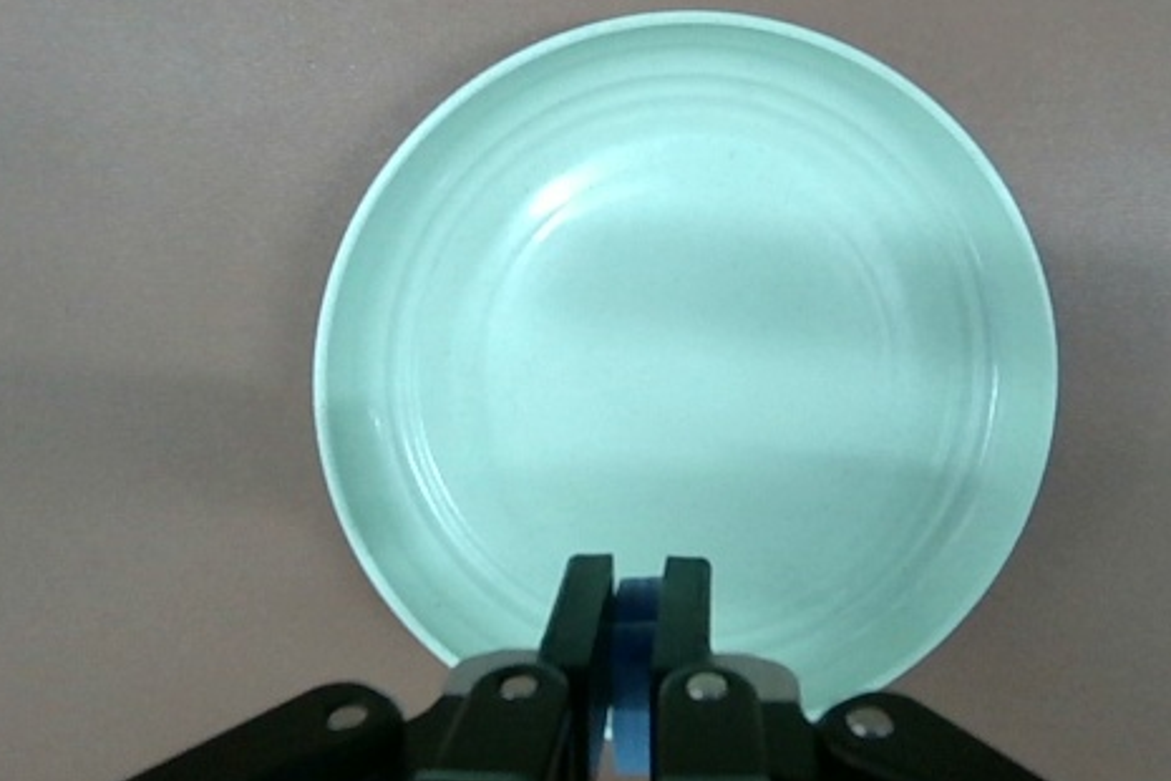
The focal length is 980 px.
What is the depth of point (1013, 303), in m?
0.271
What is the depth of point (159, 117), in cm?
26.7
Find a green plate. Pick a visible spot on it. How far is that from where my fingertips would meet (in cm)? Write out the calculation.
Where the fingertips would meet: at (636, 644), depth ≈ 16.4 cm
Green plate: at (686, 288), depth ≈ 27.9 cm
Forward = object depth − fingertip depth = 27.9 − 16.4 = 11.5 cm
Right of the fingertips ≈ 0.7 cm
Down from the fingertips ≈ -5.8 cm
Distance = √(forward² + right² + down²) = √(11.5² + 0.7² + (-5.8)²) = 12.9 cm
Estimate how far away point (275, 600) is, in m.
0.282
